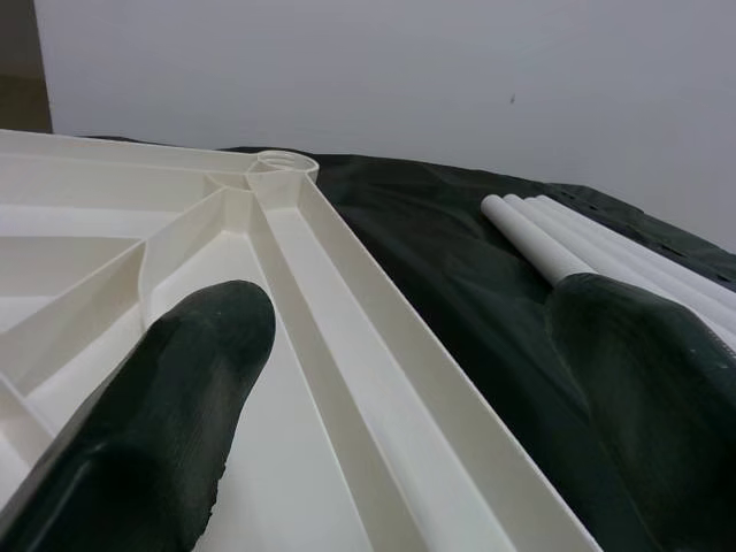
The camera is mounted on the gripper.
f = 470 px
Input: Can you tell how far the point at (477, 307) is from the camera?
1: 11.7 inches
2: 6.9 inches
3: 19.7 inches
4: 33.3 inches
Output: 1
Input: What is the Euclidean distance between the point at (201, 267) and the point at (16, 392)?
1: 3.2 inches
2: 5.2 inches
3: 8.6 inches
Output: 2
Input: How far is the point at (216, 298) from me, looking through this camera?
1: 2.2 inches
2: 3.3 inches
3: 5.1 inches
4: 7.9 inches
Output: 2
